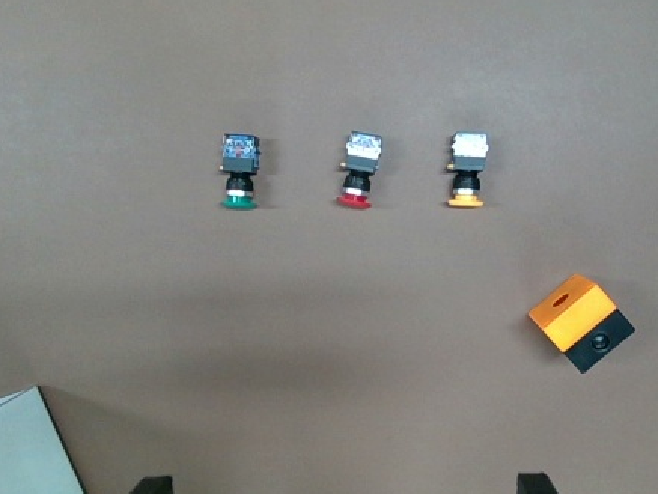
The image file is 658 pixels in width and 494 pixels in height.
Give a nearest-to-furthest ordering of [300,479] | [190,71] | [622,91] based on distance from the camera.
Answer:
[622,91] < [190,71] < [300,479]

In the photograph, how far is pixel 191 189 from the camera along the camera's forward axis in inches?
26.67

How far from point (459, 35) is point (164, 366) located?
19.89 inches

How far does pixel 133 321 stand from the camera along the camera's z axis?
0.705 m

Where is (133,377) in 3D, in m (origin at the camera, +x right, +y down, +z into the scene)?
(-0.233, 0.156, 0.713)

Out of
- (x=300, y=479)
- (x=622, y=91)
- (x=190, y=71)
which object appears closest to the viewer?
(x=622, y=91)

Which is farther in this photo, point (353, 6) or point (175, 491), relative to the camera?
point (175, 491)

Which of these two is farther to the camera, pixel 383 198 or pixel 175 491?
pixel 175 491

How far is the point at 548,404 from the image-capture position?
0.656 m

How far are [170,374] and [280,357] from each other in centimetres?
13.4

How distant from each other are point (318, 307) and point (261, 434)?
6.80 inches

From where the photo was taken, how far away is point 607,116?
2.006ft

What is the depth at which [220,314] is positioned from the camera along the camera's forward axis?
69.1 cm

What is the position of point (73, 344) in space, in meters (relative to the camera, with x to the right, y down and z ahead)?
(-0.303, 0.116, 0.717)

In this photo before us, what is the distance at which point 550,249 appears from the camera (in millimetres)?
636

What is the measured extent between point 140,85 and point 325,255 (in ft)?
0.907

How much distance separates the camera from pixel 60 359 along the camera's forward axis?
28.39 inches

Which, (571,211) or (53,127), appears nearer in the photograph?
(571,211)

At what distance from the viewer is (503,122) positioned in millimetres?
627

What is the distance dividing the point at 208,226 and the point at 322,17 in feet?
0.859

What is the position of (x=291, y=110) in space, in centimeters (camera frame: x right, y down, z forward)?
(-4.0, -14.9, 65.4)

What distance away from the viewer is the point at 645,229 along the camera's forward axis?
2.033 ft

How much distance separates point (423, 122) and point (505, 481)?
434mm
